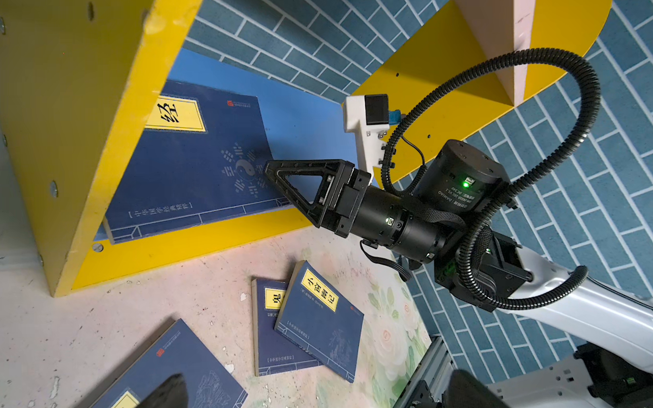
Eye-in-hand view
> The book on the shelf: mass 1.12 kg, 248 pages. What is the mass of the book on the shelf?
1.12 kg
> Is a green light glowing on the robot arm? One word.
Yes
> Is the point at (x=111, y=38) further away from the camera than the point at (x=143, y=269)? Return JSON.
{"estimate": false}
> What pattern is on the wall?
Blue-grey bricks with pale joints
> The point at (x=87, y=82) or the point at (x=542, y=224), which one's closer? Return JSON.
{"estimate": "point at (x=87, y=82)"}
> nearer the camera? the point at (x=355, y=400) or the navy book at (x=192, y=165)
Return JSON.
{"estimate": "navy book at (x=192, y=165)"}
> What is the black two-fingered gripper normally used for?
It is used to grasp and move objects.
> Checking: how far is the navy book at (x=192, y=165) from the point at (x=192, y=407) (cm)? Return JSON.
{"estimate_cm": 24.8}
